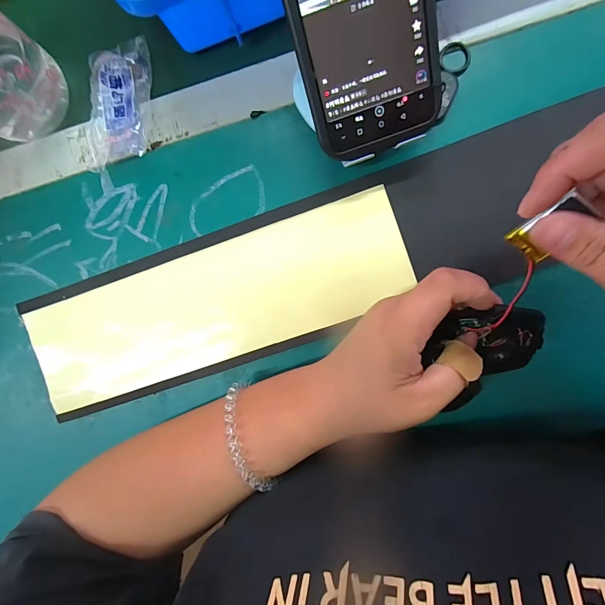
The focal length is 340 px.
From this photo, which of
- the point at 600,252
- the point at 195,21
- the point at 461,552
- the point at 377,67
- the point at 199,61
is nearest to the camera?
the point at 600,252

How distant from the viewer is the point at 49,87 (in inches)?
11.54

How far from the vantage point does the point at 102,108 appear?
0.280 m

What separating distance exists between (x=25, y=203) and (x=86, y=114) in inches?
3.63

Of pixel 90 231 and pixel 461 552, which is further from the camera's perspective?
pixel 90 231

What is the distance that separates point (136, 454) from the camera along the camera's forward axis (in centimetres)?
23.4

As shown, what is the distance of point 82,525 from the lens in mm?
209

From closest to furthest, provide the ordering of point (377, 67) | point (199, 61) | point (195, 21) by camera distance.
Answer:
point (377, 67) → point (195, 21) → point (199, 61)

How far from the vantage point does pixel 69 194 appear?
28.3 centimetres

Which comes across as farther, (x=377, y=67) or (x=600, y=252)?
(x=377, y=67)

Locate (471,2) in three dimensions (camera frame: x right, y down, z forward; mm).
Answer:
(126, -224, 253)

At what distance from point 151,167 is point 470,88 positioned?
25.6cm

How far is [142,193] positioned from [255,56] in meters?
0.147

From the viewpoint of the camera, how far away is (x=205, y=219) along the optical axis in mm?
277

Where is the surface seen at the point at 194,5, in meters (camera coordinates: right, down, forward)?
(-0.072, -0.197, 0.224)

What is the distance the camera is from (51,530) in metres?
0.202

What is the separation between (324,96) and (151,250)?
177 millimetres

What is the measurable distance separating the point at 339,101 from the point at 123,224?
0.197 m

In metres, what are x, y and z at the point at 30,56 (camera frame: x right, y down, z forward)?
(-0.204, -0.184, 0.253)

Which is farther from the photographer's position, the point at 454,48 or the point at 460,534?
the point at 454,48

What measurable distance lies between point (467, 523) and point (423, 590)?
3.9 cm

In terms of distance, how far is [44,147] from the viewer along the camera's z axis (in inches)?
11.33

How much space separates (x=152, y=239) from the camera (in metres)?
0.280
